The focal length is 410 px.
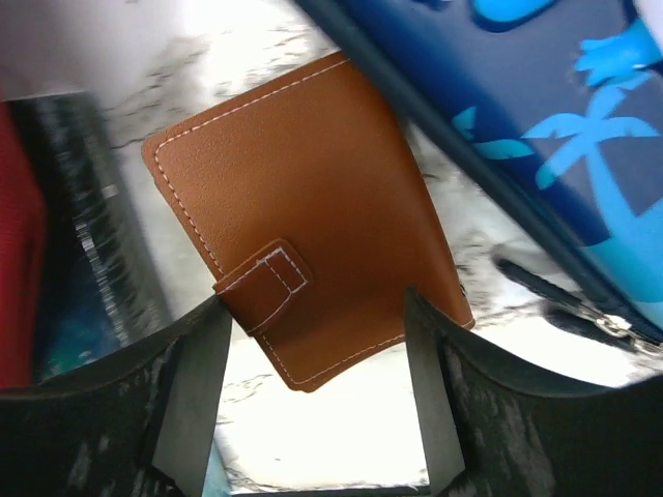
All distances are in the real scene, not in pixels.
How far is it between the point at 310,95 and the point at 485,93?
0.160 feet

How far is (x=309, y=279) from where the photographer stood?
0.439 ft

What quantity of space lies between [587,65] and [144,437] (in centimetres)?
11.9

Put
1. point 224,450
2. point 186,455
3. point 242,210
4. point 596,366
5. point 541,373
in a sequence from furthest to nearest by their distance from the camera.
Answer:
point 224,450 > point 596,366 > point 242,210 > point 186,455 > point 541,373

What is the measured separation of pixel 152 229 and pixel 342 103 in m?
0.096

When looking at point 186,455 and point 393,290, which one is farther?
point 393,290

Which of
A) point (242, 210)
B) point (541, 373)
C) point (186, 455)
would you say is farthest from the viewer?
point (242, 210)

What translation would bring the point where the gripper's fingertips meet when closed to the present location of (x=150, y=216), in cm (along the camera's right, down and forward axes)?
(-6.8, -3.3, 1.4)

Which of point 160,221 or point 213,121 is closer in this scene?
point 213,121

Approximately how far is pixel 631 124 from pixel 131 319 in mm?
171

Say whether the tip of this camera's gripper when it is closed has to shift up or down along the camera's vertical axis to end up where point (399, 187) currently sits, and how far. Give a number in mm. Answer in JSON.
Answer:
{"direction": "up", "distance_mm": 39}

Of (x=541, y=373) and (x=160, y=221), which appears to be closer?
(x=541, y=373)

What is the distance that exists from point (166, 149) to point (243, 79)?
0.122 feet

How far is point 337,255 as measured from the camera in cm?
13.2

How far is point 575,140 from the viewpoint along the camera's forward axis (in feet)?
0.300

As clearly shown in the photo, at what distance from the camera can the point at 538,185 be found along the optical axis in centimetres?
9.9

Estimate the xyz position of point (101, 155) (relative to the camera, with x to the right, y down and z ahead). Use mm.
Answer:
(-84, -34, 146)

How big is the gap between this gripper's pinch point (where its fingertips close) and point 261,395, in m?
0.074

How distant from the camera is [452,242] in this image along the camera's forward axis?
148 millimetres

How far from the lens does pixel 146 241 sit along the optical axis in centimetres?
16.9

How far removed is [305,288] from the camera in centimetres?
13.5

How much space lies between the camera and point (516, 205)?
0.356 feet

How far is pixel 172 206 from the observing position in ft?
0.411

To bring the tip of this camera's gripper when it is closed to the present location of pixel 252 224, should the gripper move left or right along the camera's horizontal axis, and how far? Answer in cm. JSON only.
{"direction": "left", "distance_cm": 2.0}

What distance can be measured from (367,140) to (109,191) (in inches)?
3.86

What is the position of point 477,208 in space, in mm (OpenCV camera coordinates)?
(50, -15, 141)

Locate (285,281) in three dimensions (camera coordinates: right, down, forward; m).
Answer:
(-0.016, 0.010, 0.133)
